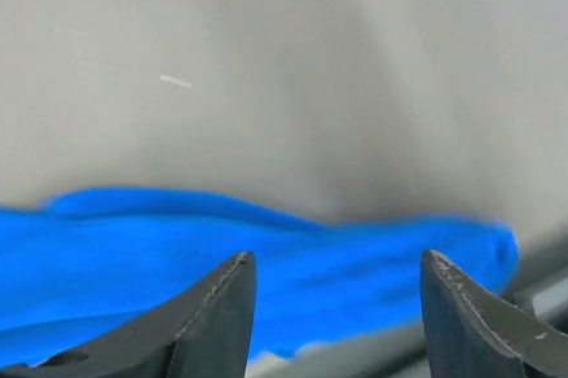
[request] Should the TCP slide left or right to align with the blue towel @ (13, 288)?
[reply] Left, judging by the image.
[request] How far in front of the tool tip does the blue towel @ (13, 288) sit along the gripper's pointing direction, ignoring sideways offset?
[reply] 2.4 in forward.
